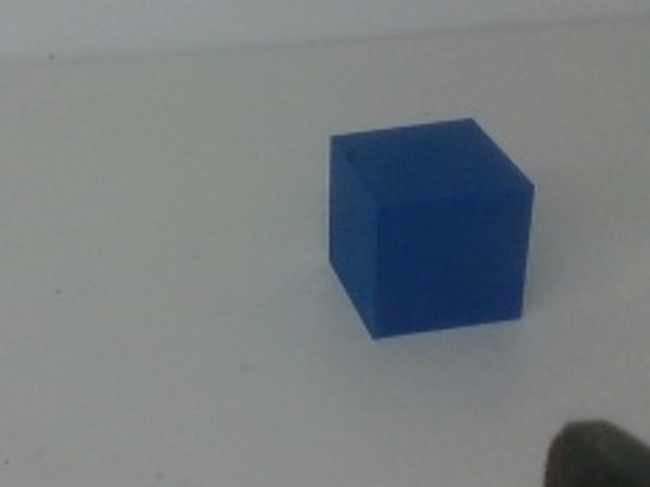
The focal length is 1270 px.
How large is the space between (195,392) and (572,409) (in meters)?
0.113

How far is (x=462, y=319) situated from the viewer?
0.432 meters

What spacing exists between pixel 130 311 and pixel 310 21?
0.802ft

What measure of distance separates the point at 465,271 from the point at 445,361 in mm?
29

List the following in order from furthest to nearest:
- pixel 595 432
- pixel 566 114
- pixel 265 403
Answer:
pixel 566 114, pixel 265 403, pixel 595 432

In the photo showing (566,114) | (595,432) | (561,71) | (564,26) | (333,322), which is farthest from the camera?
(564,26)

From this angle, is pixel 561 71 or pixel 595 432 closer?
pixel 595 432

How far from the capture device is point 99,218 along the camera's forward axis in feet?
1.629

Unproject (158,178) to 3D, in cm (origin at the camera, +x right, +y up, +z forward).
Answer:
(-6.8, 2.7, 52.4)

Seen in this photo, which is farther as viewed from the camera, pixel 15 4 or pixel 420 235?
pixel 15 4

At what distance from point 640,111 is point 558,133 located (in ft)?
0.139

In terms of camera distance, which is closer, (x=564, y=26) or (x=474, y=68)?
(x=474, y=68)

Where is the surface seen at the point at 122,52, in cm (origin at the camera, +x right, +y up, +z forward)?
(-10.0, 9.6, 62.7)

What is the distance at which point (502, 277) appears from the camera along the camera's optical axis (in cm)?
42.6

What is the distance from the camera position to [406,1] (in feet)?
2.096

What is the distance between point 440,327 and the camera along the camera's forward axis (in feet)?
1.412

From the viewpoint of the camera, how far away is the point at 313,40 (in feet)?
2.105

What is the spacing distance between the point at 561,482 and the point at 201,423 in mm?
280

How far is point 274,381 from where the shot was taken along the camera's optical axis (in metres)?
0.407

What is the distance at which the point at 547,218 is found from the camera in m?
0.497

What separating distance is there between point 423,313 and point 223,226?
100mm

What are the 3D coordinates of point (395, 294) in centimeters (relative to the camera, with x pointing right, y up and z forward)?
(2.2, -1.6, 41.8)

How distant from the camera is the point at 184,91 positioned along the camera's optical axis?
59.9cm
